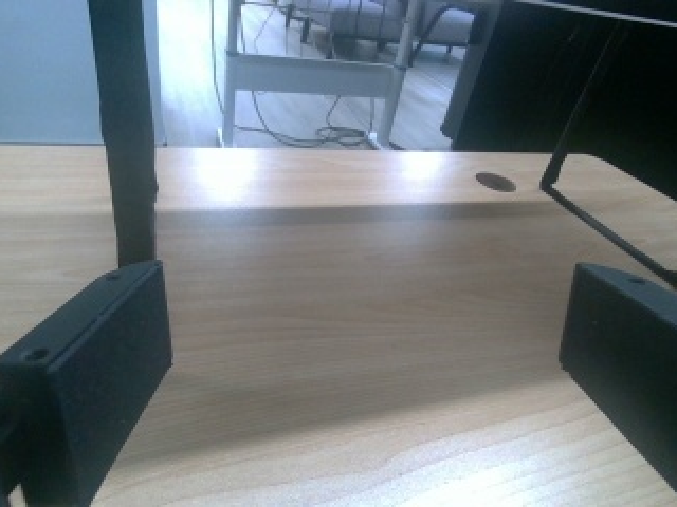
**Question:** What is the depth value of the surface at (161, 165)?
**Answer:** Maybe 0.392 meters.

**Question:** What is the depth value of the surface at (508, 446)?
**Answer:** Maybe 0.216 meters.

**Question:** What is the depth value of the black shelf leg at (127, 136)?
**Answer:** Maybe 0.149 meters.

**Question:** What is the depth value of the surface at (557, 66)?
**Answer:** Maybe 1.364 meters.

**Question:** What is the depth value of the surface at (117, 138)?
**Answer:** Maybe 0.149 meters.

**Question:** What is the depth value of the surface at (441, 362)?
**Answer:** Maybe 0.255 meters.

